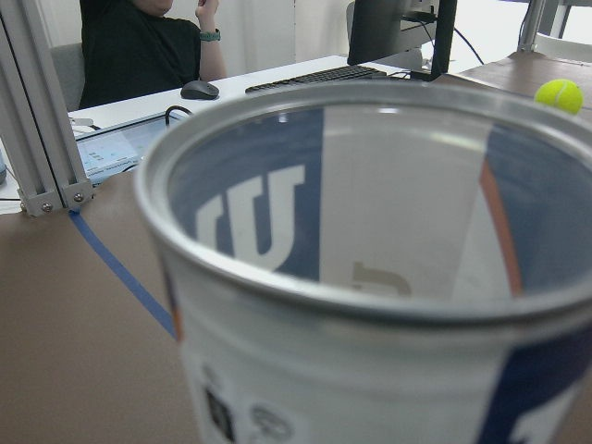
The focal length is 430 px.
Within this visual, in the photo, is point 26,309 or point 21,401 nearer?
point 21,401

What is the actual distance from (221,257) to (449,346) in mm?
47

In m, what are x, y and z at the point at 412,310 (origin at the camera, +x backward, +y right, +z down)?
(-0.082, 0.022, 0.017)

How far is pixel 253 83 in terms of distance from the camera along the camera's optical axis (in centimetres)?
128.8

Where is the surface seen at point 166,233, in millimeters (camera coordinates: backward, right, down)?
(-87, -26, 2)

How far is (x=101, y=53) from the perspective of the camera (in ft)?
4.37

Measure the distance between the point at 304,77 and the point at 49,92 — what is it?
0.96 m

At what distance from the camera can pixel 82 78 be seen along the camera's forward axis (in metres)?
1.45

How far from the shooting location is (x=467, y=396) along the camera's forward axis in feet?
0.31

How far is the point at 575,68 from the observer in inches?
39.42

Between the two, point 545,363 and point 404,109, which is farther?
point 404,109

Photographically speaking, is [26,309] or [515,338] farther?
[26,309]

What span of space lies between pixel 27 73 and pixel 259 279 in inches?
16.86

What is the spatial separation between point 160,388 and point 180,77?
4.362 ft

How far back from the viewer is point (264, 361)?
8.7cm

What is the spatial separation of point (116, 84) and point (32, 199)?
1.05 m

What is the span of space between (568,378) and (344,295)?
58 mm

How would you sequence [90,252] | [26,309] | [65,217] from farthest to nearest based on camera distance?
[65,217]
[90,252]
[26,309]

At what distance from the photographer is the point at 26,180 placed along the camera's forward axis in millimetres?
432

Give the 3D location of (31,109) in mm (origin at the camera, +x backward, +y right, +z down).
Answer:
(-412, -255, -110)

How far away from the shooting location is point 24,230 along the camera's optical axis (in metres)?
0.43

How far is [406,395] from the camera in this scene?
0.09m

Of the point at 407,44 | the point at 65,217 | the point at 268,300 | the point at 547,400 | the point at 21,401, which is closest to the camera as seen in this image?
the point at 268,300
